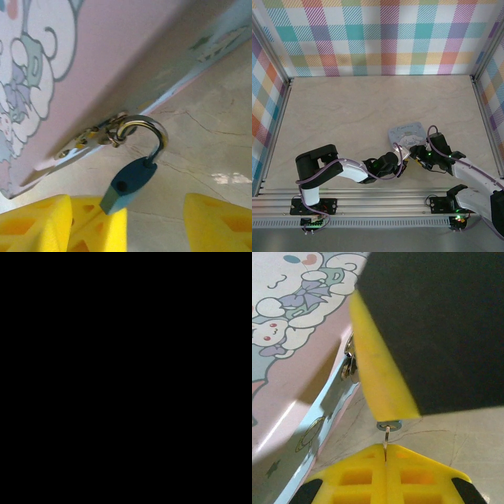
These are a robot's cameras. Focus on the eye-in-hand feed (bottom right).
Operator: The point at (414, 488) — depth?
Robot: Somewhere near 5.9 centimeters.
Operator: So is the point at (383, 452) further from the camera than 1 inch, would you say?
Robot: Yes.
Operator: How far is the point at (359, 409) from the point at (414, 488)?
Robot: It's about 8.6 centimeters.
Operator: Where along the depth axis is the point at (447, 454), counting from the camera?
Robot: I'd estimate 13.1 centimeters.
